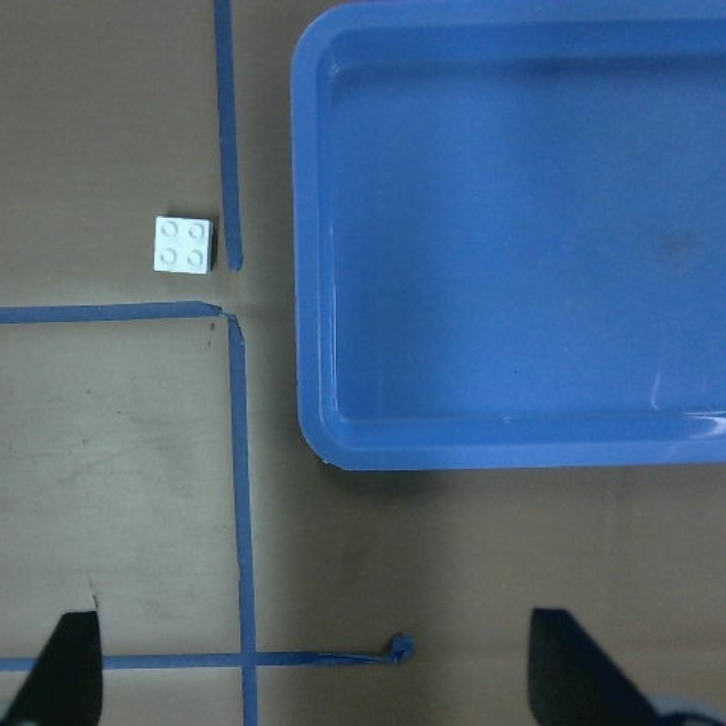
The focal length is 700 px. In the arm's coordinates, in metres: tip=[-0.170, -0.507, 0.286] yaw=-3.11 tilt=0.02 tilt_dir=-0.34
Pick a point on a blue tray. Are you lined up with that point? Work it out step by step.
Blue tray: pixel (521, 173)
Going straight down, the gripper lands at: (293, 405)
Gap right in the picture: about 0.141 m
Gap up in the picture: about 0.142 m
Picture right, in the arm's axes = (cos(yaw), sin(yaw)) = (cos(-3.11), sin(-3.11)) = (-1.000, -0.032)
Picture up, in the arm's axes = (-sin(yaw), cos(yaw)) = (0.032, -1.000)
Move = gap right * picture right + gap up * picture up = 0.141 * (-1.000, -0.032) + 0.142 * (0.032, -1.000) = (-0.136, -0.147) m
New position = tip + move = (-0.170, -0.507) + (-0.136, -0.147) = (-0.306, -0.654) m
Length of the move = sqrt((-0.136)^2 + (-0.147)^2) = 0.200 m
Lined up (within 0.02 m)? 0.200 >= 0.02, so no
